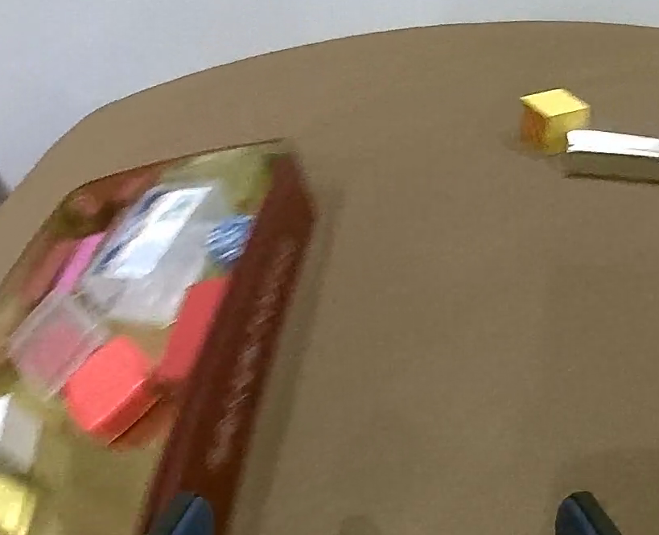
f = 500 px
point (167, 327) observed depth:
10.2 inches
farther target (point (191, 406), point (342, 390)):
point (342, 390)
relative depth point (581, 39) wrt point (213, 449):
9.1 inches
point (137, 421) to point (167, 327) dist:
2.1 inches
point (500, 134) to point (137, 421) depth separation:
3.3 inches
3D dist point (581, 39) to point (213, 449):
18.7 inches
